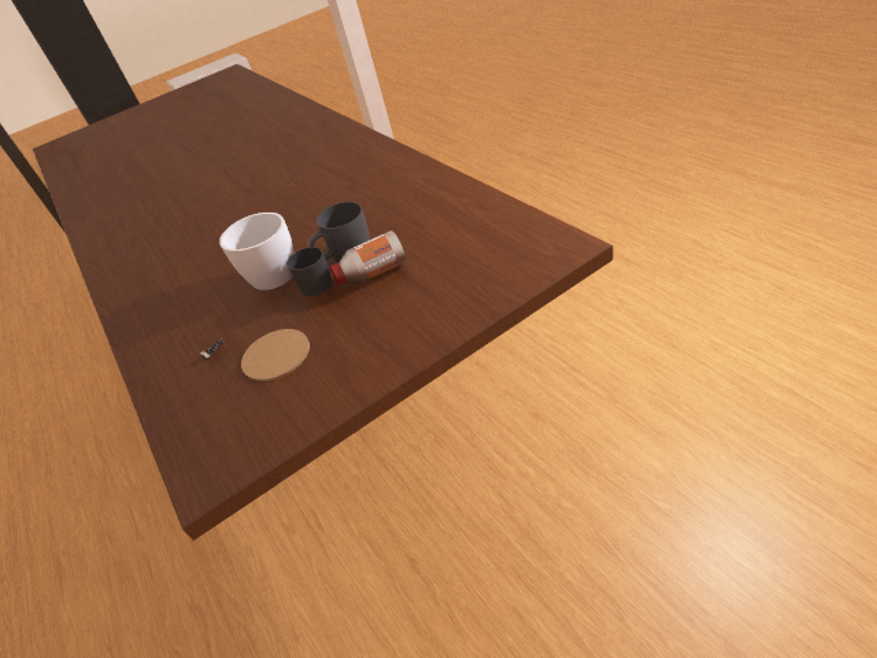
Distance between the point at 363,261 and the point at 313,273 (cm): 7.8 centimetres
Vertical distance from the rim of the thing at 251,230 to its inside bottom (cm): 8.6 centimetres
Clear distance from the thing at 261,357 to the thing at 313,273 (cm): 7.6 centimetres
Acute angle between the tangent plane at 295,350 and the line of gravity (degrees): 90 degrees
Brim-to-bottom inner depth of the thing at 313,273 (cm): 4.7 centimetres
